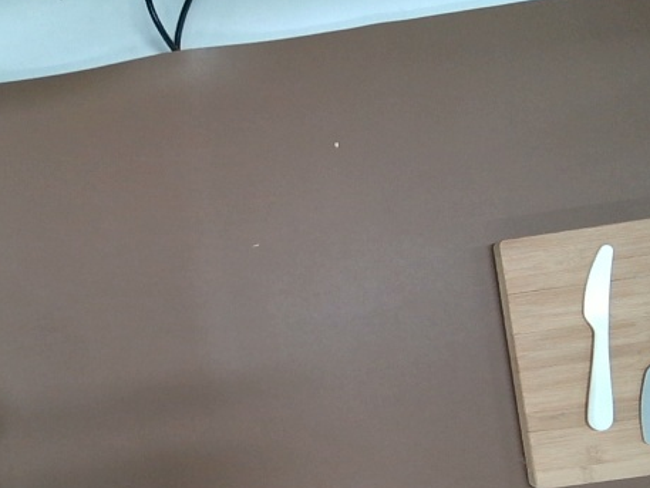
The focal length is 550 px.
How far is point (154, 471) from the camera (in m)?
0.540
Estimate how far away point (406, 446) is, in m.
0.532
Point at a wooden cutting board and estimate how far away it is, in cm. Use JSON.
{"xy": [544, 269], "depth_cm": 51.7}
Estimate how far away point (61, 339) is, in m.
0.544
